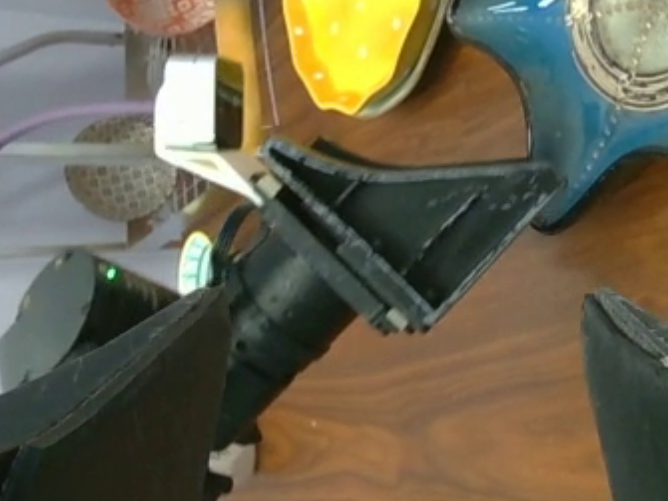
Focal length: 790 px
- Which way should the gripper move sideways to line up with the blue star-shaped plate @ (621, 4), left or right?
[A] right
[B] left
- A
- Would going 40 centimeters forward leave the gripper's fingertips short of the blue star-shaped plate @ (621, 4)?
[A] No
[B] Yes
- A
